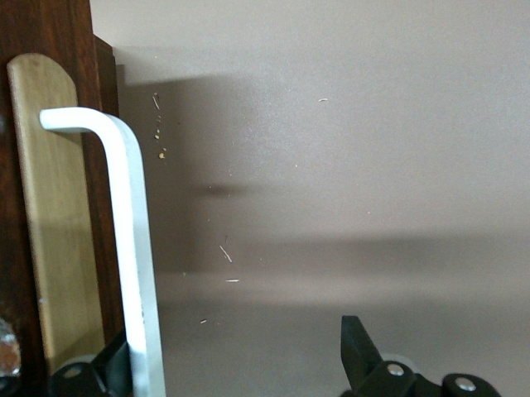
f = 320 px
What distance is the white handle from the robot's fingertips?
A) 20.4 centimeters B) 39.7 centimeters C) 10.5 centimeters
C
